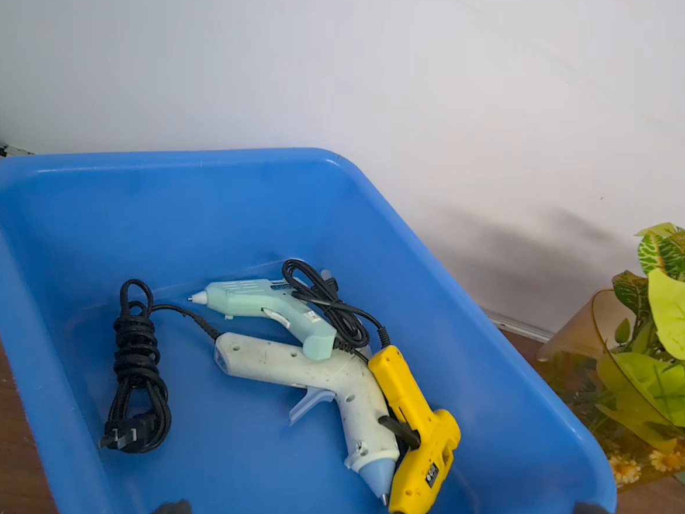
depth of the storage box @ x=54, y=248 ... 302 millimetres
the spot at pixel x=618, y=462 observed depth ... 320 millimetres
the spot at pixel x=302, y=2 range from camera ... 353 millimetres
the spot at pixel x=511, y=85 to the storage box @ x=54, y=248 straight line ... 402 millimetres
